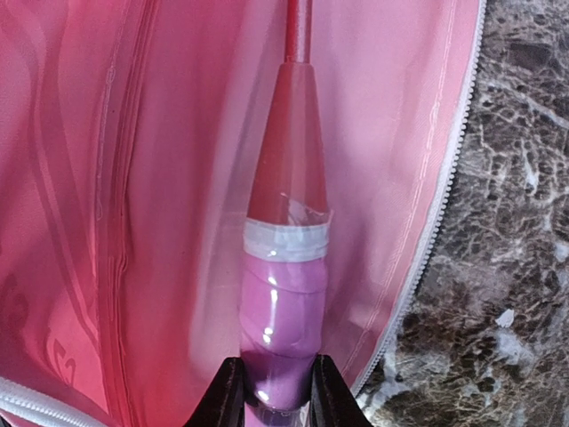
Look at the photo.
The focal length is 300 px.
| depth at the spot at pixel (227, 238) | 11 centimeters |
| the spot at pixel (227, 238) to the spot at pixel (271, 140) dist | 5 centimeters |
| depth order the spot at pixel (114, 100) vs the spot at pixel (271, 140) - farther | The spot at pixel (114, 100) |
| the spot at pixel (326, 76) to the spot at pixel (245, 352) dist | 9 centimeters |
